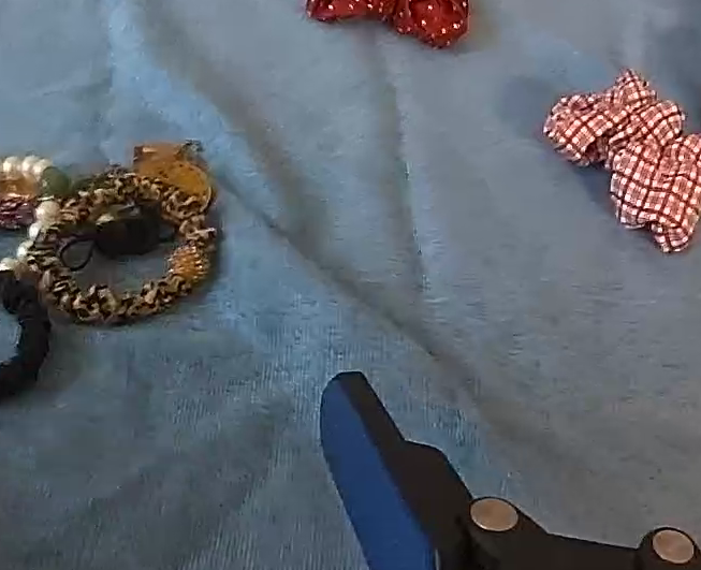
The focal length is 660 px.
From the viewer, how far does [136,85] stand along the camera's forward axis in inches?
11.27

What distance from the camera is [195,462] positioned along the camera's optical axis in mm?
177

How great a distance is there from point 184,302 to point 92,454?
6.2cm

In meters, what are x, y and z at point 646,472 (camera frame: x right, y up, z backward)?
(0.101, -0.061, -0.196)

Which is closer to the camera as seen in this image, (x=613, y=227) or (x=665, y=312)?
(x=665, y=312)

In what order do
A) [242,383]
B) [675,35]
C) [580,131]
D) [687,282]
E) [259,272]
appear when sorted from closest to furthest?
[242,383]
[259,272]
[687,282]
[580,131]
[675,35]

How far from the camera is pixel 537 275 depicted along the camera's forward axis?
0.24 m

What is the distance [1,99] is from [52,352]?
15.1 cm

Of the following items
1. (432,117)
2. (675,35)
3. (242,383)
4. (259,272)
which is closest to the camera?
(242,383)

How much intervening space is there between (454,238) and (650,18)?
0.27 metres

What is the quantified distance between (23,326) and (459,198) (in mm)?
173

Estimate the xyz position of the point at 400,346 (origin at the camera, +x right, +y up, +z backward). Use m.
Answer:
(0.016, -0.019, -0.209)

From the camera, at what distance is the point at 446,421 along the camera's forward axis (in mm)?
190

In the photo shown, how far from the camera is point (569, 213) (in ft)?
0.88

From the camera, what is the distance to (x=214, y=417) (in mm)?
187

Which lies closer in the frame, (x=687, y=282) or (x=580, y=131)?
(x=687, y=282)

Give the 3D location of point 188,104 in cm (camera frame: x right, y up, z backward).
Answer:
(-7.1, 8.1, -28.1)

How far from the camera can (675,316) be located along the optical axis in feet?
0.78

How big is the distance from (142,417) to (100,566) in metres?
0.05

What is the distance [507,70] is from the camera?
33.2 centimetres

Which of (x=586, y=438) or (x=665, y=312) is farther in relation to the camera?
(x=665, y=312)

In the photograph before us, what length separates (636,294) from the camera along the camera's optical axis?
0.24 m

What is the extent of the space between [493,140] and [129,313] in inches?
7.10
